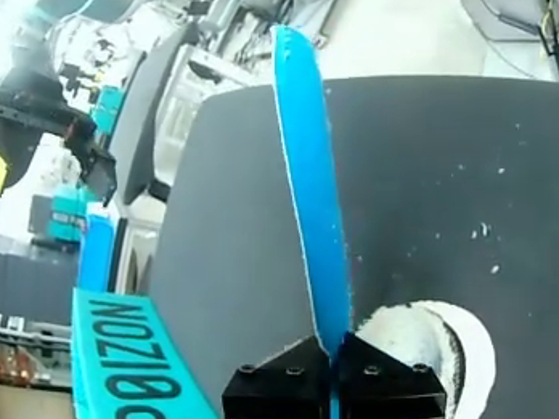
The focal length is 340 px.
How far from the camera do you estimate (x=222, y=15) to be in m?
2.676

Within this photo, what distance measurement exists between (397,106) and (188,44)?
109.7 cm

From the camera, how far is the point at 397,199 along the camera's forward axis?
0.743ft

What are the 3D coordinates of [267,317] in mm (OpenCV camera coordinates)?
(-13, 103, 316)

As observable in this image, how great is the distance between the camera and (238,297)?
14.29 inches

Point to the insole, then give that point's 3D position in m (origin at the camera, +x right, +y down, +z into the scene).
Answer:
(302,174), at (0.006, -0.010, 0.094)

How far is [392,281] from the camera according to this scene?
0.705 feet

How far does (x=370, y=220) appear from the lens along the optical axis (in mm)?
243

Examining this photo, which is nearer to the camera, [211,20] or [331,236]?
[331,236]

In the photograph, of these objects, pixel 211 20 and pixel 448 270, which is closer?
pixel 448 270

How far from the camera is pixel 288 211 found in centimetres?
32.2

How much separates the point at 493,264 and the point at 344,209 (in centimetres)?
12.7

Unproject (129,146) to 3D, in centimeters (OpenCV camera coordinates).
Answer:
(-61.0, -24.9, 125.7)

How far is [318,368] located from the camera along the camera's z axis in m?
0.088

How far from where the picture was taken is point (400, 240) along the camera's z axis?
21.7 centimetres

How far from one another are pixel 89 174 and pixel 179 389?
30.1cm

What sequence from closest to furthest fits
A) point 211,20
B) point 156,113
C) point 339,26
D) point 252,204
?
point 252,204 < point 156,113 < point 339,26 < point 211,20

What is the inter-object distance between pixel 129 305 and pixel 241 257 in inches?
12.62
